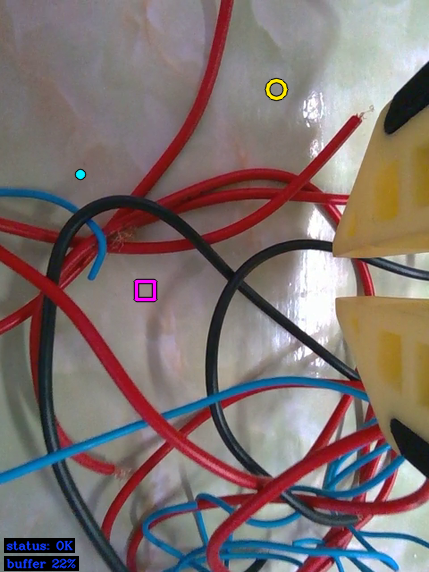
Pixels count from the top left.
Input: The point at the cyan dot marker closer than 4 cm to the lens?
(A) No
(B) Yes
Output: A
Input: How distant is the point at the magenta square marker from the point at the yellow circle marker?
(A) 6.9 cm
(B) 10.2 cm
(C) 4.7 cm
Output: A
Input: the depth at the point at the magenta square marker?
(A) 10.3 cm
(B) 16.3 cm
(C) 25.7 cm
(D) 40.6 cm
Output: A
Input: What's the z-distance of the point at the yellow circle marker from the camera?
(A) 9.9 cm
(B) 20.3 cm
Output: A
